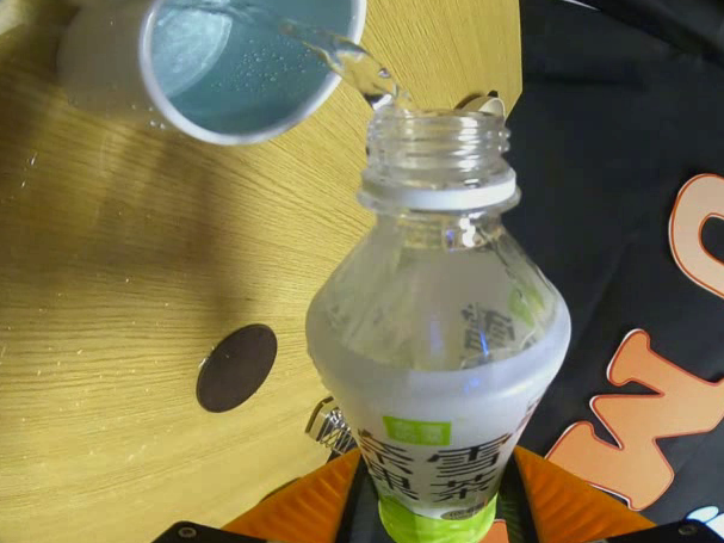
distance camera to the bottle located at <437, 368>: 6.8 cm
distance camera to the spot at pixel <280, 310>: 36.4 cm
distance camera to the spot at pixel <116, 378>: 22.7 cm
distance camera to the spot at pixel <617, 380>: 56.9 cm
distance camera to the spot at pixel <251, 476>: 47.4 cm
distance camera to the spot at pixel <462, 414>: 6.8 cm
